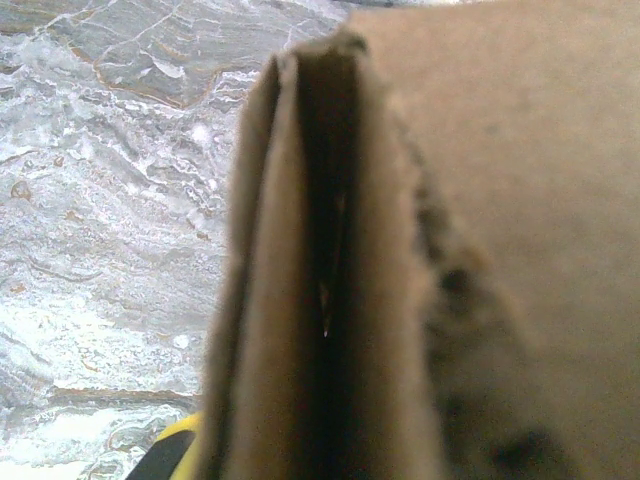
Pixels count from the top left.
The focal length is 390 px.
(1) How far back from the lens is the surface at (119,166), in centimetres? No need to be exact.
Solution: I'd say 31 cm.
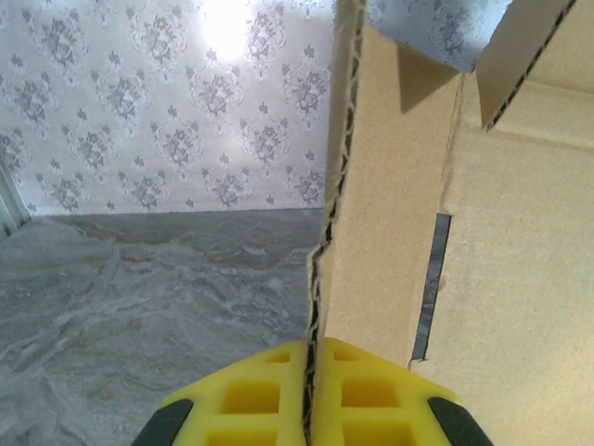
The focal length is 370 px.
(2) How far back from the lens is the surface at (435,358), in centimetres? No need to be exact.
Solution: I'd say 14 cm.
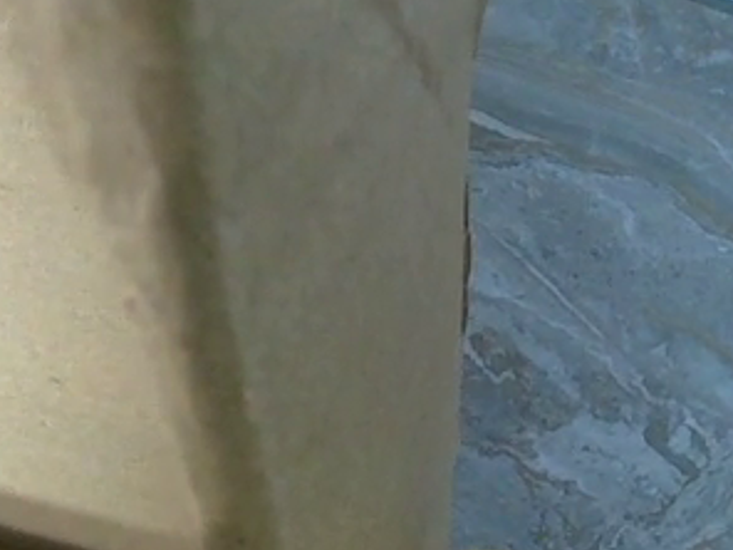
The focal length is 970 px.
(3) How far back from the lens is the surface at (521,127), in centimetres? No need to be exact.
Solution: I'd say 43 cm.
